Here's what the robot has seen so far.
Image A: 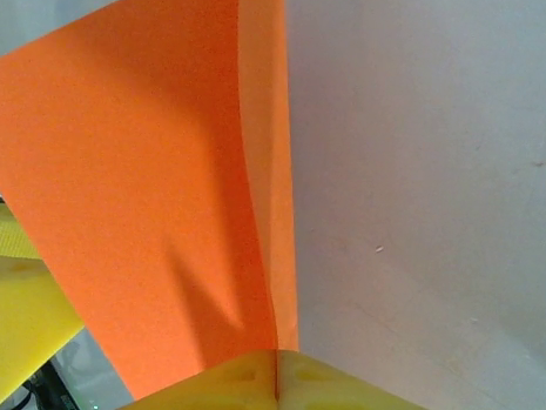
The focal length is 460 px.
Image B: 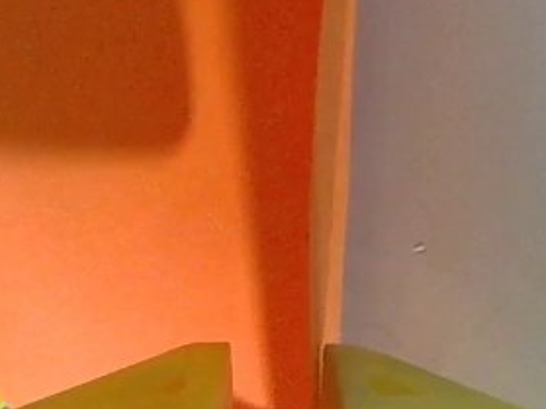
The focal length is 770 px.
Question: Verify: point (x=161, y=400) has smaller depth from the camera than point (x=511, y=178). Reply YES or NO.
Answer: YES

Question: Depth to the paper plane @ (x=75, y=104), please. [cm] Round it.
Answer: 10 cm

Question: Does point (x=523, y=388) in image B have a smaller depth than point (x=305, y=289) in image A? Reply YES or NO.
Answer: YES

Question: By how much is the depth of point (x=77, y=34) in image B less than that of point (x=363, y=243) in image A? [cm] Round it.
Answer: 2 cm

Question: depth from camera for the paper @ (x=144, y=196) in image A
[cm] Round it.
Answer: 11 cm

